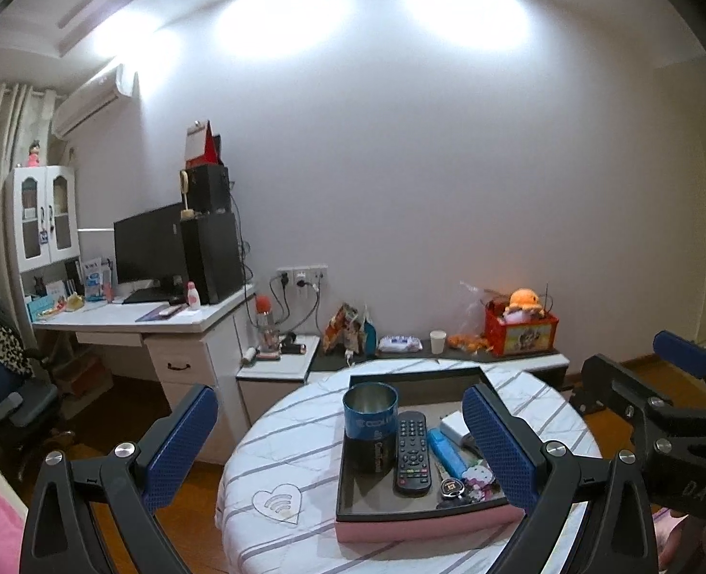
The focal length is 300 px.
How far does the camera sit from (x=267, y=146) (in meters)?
1.232

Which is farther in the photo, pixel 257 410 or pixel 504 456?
pixel 257 410

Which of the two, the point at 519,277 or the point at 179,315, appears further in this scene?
the point at 519,277

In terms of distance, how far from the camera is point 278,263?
53.93 inches

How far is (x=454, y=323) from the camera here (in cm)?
136.6

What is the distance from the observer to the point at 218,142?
112.6 cm

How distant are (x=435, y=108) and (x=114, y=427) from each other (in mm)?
2440

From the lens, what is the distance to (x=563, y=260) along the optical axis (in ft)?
4.095

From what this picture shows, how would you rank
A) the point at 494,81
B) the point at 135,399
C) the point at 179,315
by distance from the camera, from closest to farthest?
the point at 179,315, the point at 494,81, the point at 135,399

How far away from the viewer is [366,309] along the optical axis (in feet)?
4.429

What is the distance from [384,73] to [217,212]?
98.5cm

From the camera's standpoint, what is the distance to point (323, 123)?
119.4cm

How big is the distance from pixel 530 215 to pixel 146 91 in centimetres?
225.0

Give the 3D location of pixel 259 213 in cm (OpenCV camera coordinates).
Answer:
(-43.2, -34.5, 131.2)

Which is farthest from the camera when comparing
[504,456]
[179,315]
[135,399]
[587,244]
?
[135,399]

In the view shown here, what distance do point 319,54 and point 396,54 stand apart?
0.368 m

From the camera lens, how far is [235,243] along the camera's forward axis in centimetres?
127.0

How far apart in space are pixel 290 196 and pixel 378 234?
1.418 feet

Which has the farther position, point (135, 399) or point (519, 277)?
point (135, 399)

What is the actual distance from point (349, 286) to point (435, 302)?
16.11 inches

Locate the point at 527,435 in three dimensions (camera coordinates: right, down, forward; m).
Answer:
(0.054, 0.044, 0.071)

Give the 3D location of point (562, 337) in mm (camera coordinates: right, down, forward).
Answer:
(1173, 264, 1340)

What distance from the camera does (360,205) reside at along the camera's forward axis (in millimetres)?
1274
